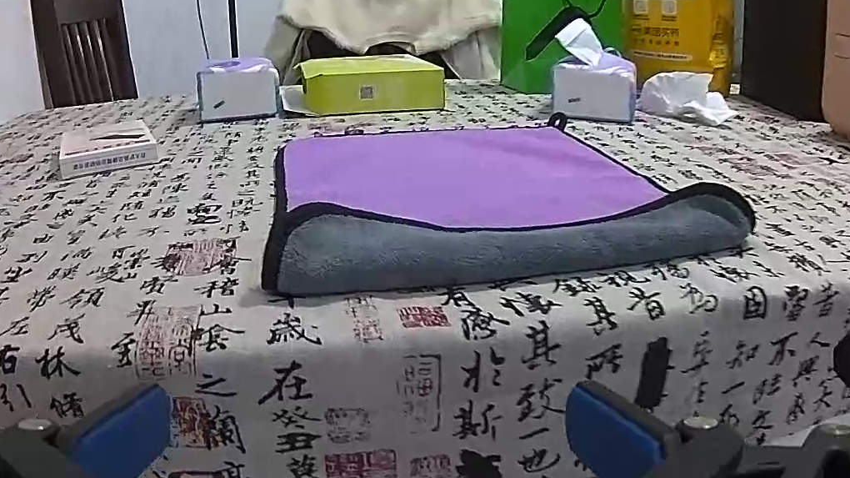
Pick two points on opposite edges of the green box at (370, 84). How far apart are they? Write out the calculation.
True span ≈ 17.8 cm
Edges: (301, 88), (444, 80)
Span in the image = √((444 − 301)² + (88 − 80)²) = 143 px
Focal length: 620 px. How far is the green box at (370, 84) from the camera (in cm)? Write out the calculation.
Distance from the camera = focal length × true span ÷ span in the image = 620 × 17.8 ÷ 143 = 77.2 cm
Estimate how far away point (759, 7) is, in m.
0.839
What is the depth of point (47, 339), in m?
0.274
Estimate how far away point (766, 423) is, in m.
0.316
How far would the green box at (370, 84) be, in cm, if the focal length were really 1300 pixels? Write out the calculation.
Distance from the camera = focal length × true span ÷ span in the image = 1300 × 17.8 ÷ 143 = 161.8 cm
